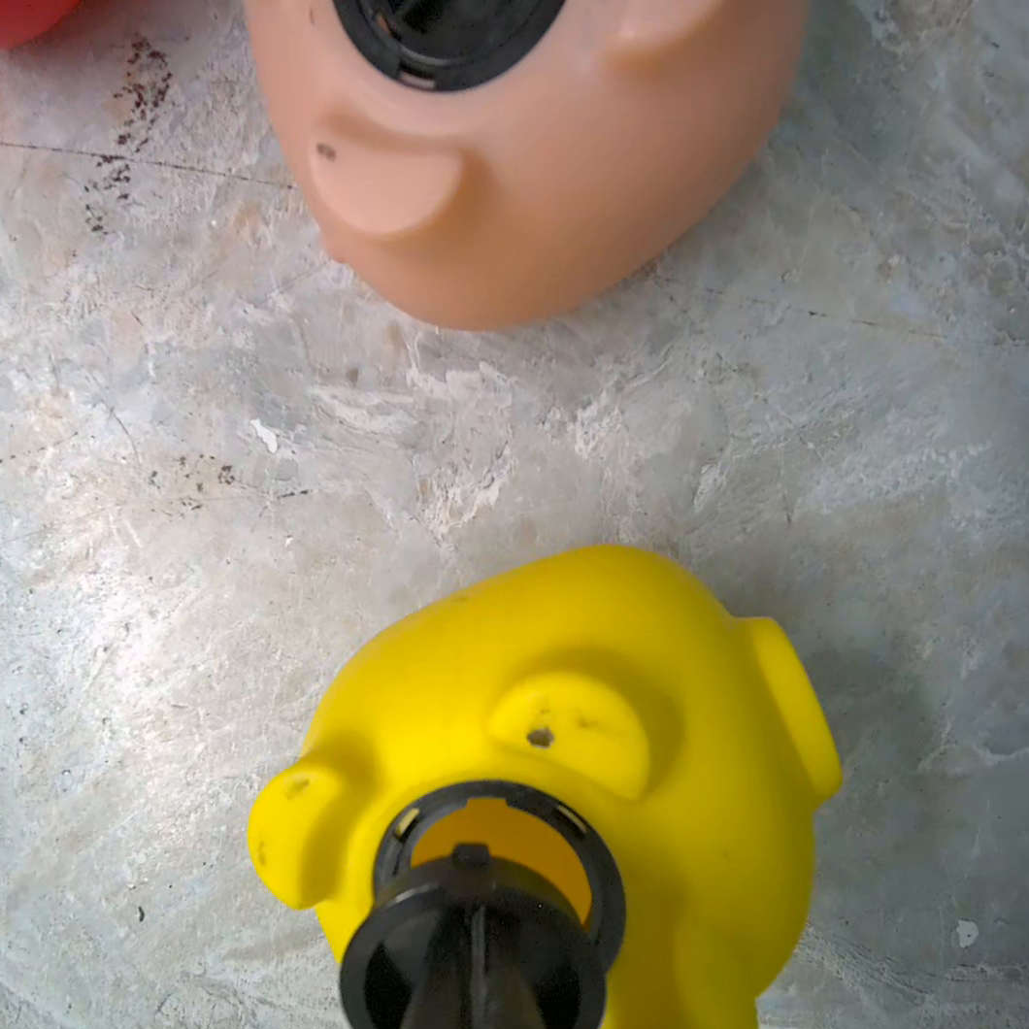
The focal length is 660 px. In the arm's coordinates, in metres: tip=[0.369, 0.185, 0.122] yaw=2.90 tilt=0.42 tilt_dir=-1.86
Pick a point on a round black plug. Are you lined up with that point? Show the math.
Round black plug: pixel (390, 969)
Going straight down, the gripper lands at: (454, 720)
Gap right in the image: about -0.010 m
Gap up in the image: about -0.001 m
Image right, in the arm's axes = (cos(yaw), sin(yaw)) = (cos(2.90), sin(2.90)) = (-0.971, 0.239)
Image up, in the arm's axes = (-sin(yaw), cos(yaw)) = (-0.239, -0.971)
Move = gap right * image right + gap up * image up = -0.010 * (-0.971, 0.239) + (-0.001) * (-0.239, -0.971) = (0.010, -0.001) m
New position = tip + move = (0.369, 0.185) + (0.010, -0.001) = (0.379, 0.184) m
Distance to move = sqrt(0.010^2 + (-0.001)^2) = 0.010 m
Lined up (within 0.02 m)? 0.010 < 0.02, so yes
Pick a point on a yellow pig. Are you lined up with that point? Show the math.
Yellow pig: pixel (702, 809)
Going straight down, the gripper lands at: (454, 720)
Gap right in the image: about 0.044 m
Gap up in the image: about 0.010 m (measured parallel to the ground, though from here the point appears below the landing spot)
Image right, in the arm's axes = (cos(yaw), sin(yaw)) = (cos(2.90), sin(2.90)) = (-0.971, 0.239)
Image up, in the arm's axes = (-sin(yaw), cos(yaw)) = (-0.239, -0.971)
Move = gap right * image right + gap up * image up = 0.044 * (-0.971, 0.239) + 0.010 * (-0.239, -0.971) = (-0.045, 0.001) m
New position = tip + move = (0.369, 0.185) + (-0.045, 0.001) = (0.324, 0.186) m
Distance to move = sqrt((-0.045)^2 + 0.001^2) = 0.045 m
Lined up (within 0.02 m)? 0.045 >= 0.02, so no
